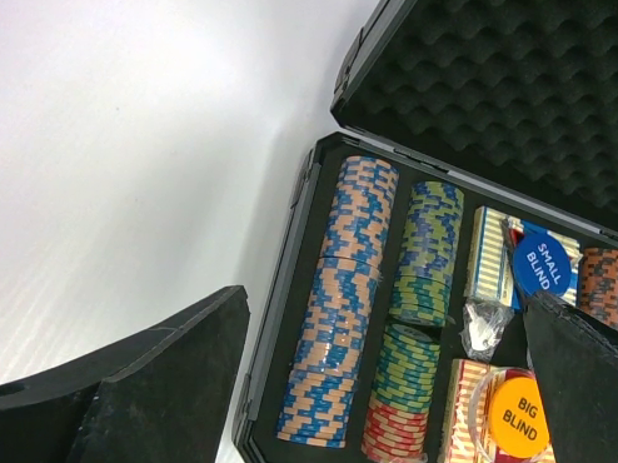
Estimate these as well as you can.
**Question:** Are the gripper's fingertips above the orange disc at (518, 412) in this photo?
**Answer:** yes

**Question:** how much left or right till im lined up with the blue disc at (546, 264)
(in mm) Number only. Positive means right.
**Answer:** 112

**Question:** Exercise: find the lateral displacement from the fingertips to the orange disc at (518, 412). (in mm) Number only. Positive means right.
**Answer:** 86

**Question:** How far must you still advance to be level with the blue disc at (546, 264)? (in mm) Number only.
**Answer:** 124

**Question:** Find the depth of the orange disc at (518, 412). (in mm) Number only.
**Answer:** 306

